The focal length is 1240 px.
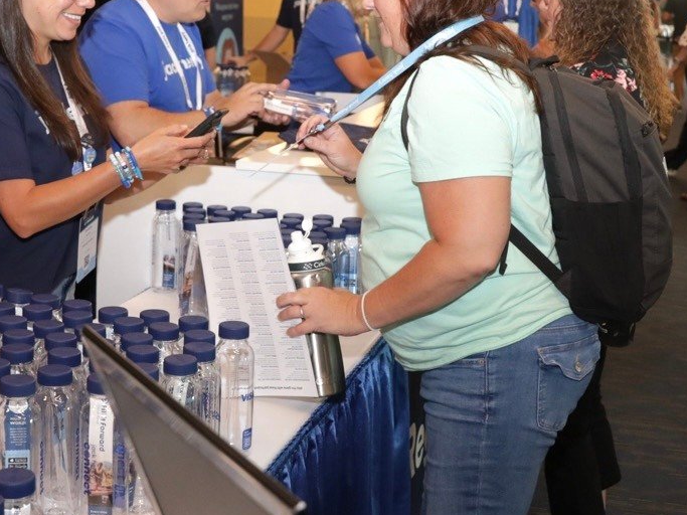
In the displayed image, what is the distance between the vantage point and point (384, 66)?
212 inches

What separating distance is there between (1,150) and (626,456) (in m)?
2.56

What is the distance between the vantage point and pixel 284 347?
204 centimetres

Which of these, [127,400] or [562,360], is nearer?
[127,400]

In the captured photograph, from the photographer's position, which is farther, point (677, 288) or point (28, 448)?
point (677, 288)

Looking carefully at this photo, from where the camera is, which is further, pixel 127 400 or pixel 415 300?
pixel 415 300

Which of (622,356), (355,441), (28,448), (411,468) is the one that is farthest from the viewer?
(622,356)

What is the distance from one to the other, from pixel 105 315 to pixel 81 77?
0.74 m

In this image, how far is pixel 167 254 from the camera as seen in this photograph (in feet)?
8.95

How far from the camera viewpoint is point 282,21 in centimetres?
797

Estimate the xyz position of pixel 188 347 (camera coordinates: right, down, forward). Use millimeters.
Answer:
(-219, 126, 1747)

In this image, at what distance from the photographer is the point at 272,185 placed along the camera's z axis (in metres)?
3.49

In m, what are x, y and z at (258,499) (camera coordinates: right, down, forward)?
(-0.06, 0.16, 0.82)

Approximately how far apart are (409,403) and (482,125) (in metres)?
1.21

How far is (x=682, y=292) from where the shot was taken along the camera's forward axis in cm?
627

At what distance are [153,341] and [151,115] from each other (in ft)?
4.19

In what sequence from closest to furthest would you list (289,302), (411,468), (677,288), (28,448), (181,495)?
(181,495) → (28,448) → (289,302) → (411,468) → (677,288)

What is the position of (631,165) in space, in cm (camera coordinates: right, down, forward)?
(45, -15, 195)

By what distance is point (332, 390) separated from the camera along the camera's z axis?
2.06 meters

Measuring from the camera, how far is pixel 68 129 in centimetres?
234

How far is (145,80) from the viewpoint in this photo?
9.97ft

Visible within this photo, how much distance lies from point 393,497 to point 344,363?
497mm

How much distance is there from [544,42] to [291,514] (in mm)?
3558
